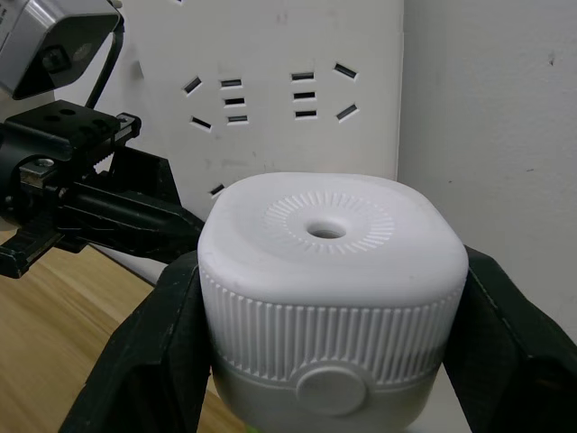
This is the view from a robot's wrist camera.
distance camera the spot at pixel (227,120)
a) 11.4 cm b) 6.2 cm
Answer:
a
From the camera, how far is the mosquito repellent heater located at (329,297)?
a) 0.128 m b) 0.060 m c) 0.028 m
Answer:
b
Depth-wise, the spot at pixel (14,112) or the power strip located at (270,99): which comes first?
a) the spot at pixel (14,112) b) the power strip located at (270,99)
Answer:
b
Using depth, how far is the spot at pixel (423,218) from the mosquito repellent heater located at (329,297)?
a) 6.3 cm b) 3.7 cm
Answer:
b
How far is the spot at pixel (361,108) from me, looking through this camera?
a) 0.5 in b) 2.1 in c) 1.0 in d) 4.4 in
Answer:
d
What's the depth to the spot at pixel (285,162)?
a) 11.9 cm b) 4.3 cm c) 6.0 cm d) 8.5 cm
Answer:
a
